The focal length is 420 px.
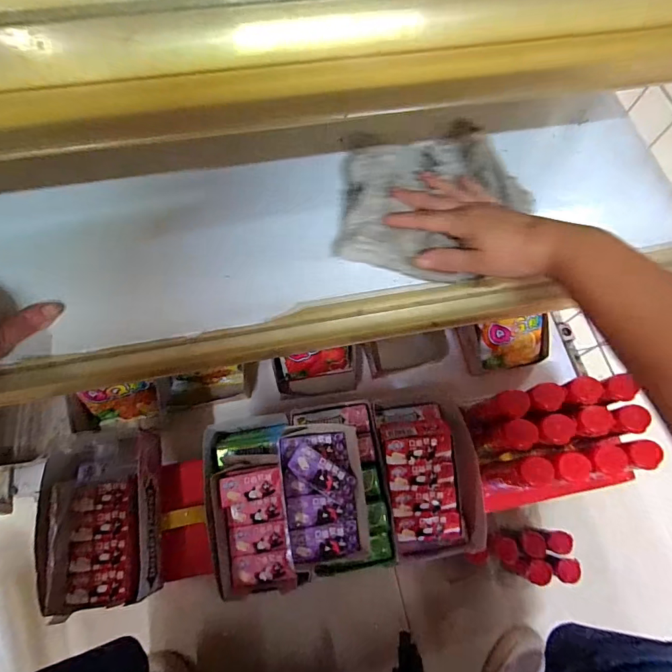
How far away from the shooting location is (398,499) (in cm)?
42.0

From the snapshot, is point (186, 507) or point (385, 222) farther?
point (186, 507)

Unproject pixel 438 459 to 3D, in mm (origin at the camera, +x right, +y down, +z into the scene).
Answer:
(102, 123, 419)

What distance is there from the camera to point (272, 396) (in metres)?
0.58

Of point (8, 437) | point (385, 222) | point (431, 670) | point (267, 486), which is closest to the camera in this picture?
point (385, 222)

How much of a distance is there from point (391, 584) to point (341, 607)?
82 millimetres

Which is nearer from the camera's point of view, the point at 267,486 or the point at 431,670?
the point at 267,486

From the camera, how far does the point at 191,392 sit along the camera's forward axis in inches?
22.38

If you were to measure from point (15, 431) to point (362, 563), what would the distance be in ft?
1.57

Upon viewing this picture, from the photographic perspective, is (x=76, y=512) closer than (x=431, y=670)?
Yes

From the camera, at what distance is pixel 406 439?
1.367 feet

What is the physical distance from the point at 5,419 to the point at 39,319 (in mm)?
304

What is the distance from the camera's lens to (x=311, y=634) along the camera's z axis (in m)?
0.62

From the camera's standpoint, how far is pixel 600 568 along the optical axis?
637 millimetres

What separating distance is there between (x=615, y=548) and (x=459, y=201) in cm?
60.1

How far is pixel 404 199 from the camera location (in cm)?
38.6

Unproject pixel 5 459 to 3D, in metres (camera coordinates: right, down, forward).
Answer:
(-0.425, 0.159, 0.541)

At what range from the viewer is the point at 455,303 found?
1.246 feet

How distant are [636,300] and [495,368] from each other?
0.35 metres

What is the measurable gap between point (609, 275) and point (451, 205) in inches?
5.66

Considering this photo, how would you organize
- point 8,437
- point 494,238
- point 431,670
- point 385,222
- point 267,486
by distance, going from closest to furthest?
point 494,238, point 385,222, point 267,486, point 8,437, point 431,670

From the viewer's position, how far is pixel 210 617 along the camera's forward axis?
2.051 ft

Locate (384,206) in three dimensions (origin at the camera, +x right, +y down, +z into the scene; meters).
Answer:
(0.044, -0.118, 0.383)
